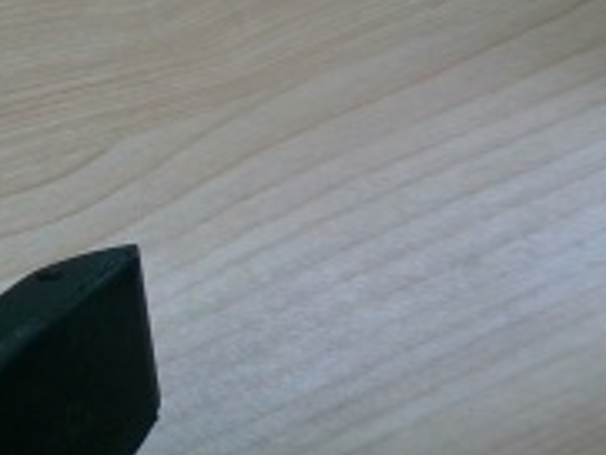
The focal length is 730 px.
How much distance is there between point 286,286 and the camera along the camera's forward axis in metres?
0.139

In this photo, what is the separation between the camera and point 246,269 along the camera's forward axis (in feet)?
0.465

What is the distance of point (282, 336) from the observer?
0.438ft

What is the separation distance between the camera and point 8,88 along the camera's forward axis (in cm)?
17.4

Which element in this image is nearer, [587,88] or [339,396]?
[339,396]

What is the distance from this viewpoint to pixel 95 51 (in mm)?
176

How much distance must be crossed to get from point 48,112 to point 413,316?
9.3 centimetres

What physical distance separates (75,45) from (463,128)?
92 millimetres

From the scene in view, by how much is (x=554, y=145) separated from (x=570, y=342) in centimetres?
4.3

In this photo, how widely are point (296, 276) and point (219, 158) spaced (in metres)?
0.033

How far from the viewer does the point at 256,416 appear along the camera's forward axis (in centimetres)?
12.7

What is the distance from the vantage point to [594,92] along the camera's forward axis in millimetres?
150

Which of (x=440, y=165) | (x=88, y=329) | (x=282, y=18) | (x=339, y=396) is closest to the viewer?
(x=88, y=329)

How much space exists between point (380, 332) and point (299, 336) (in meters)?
0.014

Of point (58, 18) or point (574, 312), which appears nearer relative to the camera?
point (574, 312)

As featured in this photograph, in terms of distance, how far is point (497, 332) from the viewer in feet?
0.417

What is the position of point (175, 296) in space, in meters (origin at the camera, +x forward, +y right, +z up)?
(0.141, -0.023, -0.013)

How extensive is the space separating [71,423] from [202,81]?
0.104 m

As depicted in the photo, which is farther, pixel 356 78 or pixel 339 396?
pixel 356 78

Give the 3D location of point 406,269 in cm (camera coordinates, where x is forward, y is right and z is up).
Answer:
(13.6, 2.0, -0.8)

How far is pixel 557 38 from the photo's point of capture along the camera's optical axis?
15.9 cm

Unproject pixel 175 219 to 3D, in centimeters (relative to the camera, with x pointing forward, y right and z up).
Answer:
(15.0, -2.4, 0.2)

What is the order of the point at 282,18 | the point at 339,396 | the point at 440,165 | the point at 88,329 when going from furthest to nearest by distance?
1. the point at 282,18
2. the point at 440,165
3. the point at 339,396
4. the point at 88,329
